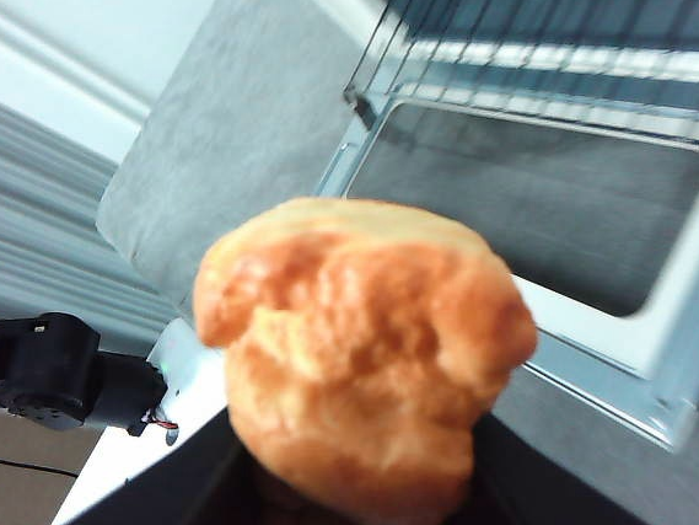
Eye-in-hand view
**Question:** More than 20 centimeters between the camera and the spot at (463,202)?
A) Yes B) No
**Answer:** A

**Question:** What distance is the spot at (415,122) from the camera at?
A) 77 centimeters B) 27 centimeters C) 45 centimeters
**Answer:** C

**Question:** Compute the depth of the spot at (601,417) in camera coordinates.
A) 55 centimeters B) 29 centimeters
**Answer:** B

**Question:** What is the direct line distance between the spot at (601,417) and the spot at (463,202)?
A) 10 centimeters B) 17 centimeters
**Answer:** B

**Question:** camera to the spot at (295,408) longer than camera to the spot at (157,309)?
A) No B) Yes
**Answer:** A

